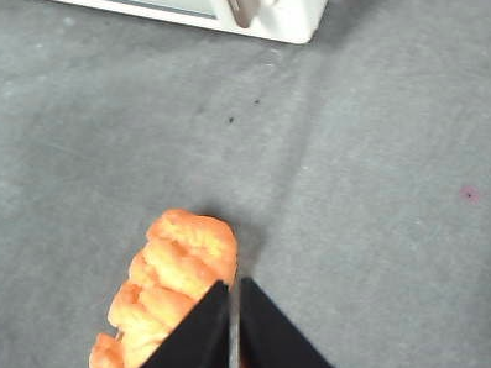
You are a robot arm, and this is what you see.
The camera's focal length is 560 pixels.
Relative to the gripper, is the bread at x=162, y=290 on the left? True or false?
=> True
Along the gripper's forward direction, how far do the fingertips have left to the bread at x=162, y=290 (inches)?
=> 6.0 inches more.
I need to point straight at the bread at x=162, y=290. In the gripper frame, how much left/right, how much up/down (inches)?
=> It's 1.5 inches left and 4.0 inches down in the gripper's frame.
